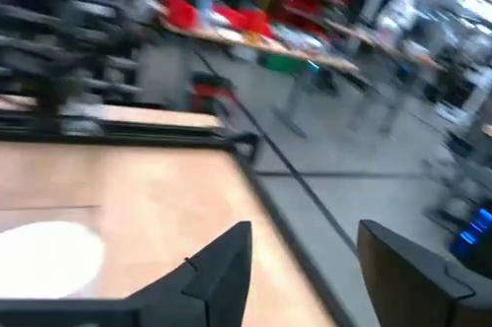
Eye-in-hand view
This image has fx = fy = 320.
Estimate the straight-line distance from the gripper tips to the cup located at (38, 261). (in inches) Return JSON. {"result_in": 9.6}
